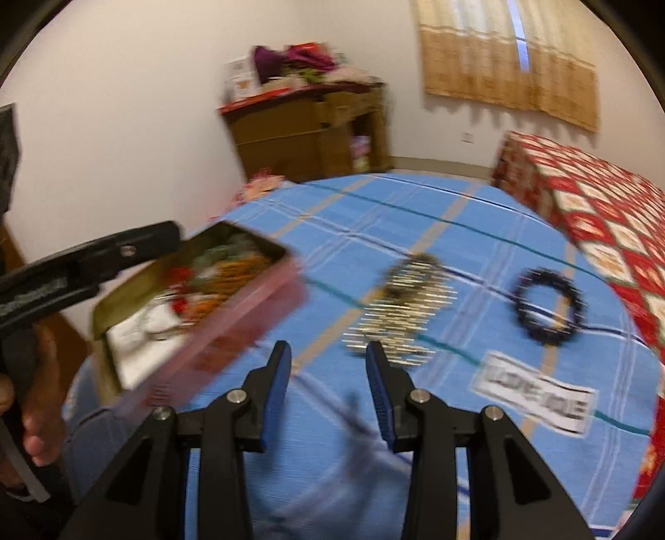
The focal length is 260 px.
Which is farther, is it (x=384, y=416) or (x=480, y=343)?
(x=480, y=343)

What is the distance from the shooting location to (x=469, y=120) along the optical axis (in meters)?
1.445

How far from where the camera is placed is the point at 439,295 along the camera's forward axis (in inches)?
7.44

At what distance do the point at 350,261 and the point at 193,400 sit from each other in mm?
190

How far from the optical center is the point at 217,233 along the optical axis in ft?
0.937

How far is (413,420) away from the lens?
0.223 ft

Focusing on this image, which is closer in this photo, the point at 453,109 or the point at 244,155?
the point at 244,155

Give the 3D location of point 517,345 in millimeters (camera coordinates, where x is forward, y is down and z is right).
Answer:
(145, 46, 143)

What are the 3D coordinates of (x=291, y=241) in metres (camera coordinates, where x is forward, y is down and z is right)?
(0.296, -0.049, -0.038)

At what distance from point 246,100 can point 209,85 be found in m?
0.276

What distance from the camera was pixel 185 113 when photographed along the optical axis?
91.7 centimetres

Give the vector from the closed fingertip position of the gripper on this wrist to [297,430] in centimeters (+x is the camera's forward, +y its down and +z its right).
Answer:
(1.0, 5.5, -1.8)

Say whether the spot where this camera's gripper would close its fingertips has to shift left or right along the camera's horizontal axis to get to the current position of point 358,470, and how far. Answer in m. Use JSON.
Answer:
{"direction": "right", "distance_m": 0.018}

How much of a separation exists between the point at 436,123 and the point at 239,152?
1.523m

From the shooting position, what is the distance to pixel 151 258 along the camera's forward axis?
108mm

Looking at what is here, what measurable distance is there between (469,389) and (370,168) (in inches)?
78.14

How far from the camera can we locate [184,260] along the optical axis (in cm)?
26.8

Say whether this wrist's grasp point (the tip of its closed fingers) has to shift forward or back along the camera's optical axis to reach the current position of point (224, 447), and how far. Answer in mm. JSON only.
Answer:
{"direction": "back", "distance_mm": 76}

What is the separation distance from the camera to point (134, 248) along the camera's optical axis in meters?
0.094

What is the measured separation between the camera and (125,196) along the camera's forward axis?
81.4 centimetres

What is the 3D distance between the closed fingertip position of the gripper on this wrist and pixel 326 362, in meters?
0.049

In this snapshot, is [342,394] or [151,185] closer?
[342,394]

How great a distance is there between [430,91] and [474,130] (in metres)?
0.464

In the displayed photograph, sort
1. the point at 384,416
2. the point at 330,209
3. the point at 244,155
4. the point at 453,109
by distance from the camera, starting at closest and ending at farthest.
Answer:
the point at 384,416 < the point at 330,209 < the point at 244,155 < the point at 453,109

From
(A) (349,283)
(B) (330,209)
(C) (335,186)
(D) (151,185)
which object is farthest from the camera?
(D) (151,185)

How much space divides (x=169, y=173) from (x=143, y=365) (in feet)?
3.765

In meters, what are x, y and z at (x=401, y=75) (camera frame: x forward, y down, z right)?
(1.432, -1.632, 0.605)
